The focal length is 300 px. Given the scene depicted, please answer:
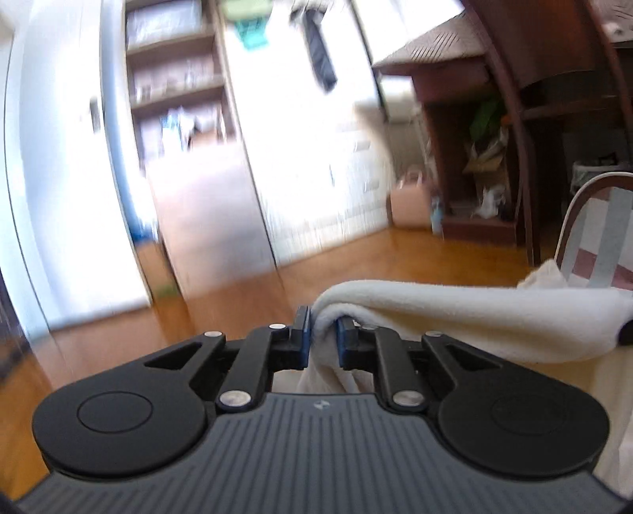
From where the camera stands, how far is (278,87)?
1200 millimetres

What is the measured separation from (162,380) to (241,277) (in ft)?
4.09

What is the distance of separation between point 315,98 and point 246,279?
2.951 feet

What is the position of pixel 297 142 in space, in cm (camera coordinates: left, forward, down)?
(10.7, 127.4, -45.3)

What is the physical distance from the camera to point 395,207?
143.7 centimetres

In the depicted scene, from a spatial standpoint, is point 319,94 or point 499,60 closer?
point 499,60

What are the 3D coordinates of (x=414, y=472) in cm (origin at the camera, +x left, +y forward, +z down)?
(-1.7, 3.9, 4.2)

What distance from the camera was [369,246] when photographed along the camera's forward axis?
1.27 metres

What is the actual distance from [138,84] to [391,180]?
146.7cm

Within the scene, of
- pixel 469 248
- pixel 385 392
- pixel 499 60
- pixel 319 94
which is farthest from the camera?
pixel 319 94

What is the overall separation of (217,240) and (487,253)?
41.47 inches

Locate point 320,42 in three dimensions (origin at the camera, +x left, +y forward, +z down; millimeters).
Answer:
(4, 1156, -946)

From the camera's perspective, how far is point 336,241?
1.41m

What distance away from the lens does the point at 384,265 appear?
3.314 ft

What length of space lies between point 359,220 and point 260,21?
1.11 metres

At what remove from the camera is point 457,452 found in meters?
0.04

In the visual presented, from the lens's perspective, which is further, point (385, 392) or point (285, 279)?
point (285, 279)

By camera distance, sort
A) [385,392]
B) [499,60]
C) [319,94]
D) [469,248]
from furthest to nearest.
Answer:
1. [319,94]
2. [469,248]
3. [499,60]
4. [385,392]

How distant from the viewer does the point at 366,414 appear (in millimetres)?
57

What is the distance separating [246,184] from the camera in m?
1.22

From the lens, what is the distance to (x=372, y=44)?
1.38 metres

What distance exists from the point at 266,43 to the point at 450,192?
3.496 ft

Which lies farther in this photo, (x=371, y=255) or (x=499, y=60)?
(x=371, y=255)
